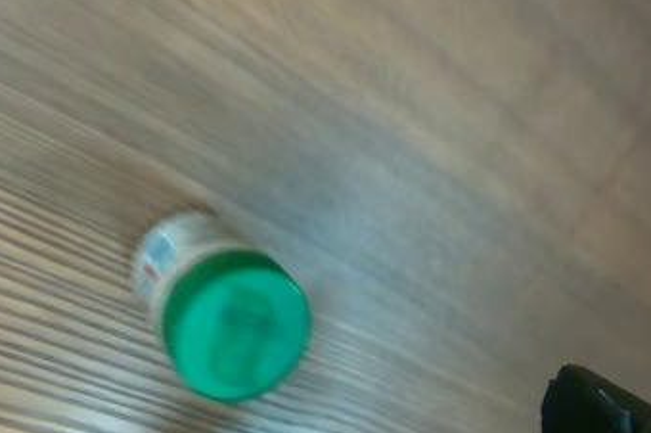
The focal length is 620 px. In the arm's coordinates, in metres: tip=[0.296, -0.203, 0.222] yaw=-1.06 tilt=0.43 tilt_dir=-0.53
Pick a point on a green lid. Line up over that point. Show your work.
Green lid: pixel (234, 322)
Going straight down, the gripper lands at: (62, 141)
Offset right in the picture ≈ 0.059 m
Offset up in the picture ≈ -0.067 m
Picture right, in the arm's axes = (cos(yaw), sin(yaw)) = (cos(-1.06), sin(-1.06)) = (0.489, -0.872)
Picture up, in the arm's axes = (-sin(yaw), cos(yaw)) = (0.872, 0.489)
Move = offset right × picture right + offset up × picture up = 0.059 × (0.489, -0.872) + (-0.067) × (0.872, 0.489) = (-0.030, -0.084) m
Target = tip + move = (0.296, -0.203) + (-0.030, -0.084) = (0.266, -0.287) m
Length of the move = √((-0.030)² + (-0.084)²) = 0.089 m
Lined up before moving (within 0.02 m)? 0.089 ≥ 0.02, so no
